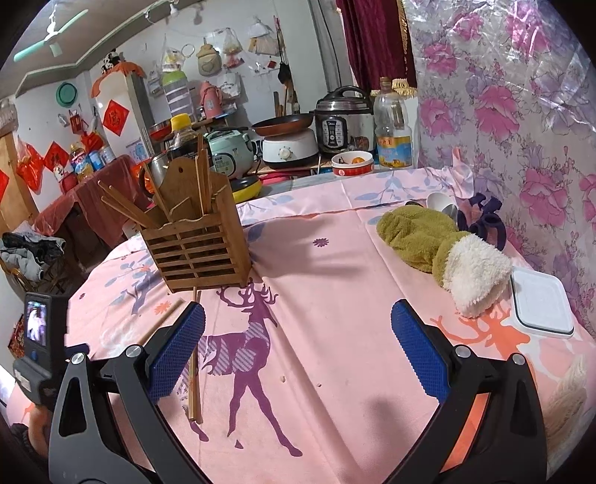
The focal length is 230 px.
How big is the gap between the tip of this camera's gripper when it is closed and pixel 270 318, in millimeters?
143

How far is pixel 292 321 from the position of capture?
24.5cm

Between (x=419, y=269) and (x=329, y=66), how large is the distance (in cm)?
217.0

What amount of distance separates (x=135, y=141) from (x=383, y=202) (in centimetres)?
248.2

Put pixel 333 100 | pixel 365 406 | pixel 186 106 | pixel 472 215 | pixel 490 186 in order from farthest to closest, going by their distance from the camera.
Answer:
pixel 186 106 > pixel 333 100 > pixel 490 186 > pixel 472 215 > pixel 365 406

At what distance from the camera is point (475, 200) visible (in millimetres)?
249

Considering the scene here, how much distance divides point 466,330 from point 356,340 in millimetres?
120

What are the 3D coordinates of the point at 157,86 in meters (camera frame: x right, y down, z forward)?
(-1.523, -1.647, 1.724)

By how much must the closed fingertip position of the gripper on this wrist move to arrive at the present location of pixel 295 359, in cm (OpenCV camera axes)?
(-0.4, 8.2, 7.3)

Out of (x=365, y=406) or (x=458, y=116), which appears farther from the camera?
(x=458, y=116)

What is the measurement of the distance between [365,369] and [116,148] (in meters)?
2.843

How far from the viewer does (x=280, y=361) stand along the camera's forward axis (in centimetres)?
20.3

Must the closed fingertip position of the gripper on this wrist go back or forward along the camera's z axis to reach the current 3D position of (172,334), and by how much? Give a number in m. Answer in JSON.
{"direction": "back", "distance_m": 0.051}

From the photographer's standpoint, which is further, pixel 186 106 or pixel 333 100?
pixel 186 106

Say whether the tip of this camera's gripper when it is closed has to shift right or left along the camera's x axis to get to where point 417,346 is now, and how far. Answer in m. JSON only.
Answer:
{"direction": "right", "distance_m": 0.049}

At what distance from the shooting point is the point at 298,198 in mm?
530

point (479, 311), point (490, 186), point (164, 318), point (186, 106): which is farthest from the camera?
point (186, 106)

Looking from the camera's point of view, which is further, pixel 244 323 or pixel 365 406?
pixel 244 323

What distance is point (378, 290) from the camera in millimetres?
260

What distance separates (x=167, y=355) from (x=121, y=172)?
2.230 meters

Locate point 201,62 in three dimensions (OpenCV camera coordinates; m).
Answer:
(-0.977, -1.777, 1.649)

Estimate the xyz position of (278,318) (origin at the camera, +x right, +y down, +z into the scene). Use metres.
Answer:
(-0.023, 0.093, 0.253)

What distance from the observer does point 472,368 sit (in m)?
0.052

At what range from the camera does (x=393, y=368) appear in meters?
0.172

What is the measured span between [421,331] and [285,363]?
0.160 metres

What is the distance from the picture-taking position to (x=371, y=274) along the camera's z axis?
28.6 centimetres

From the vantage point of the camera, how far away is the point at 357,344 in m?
0.204
